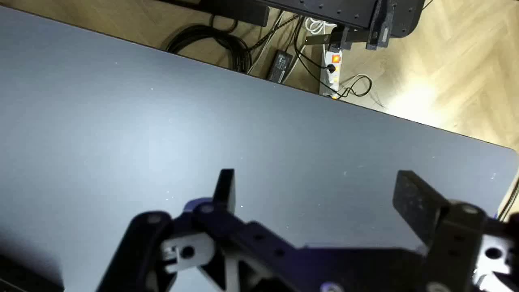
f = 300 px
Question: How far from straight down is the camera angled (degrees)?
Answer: 24

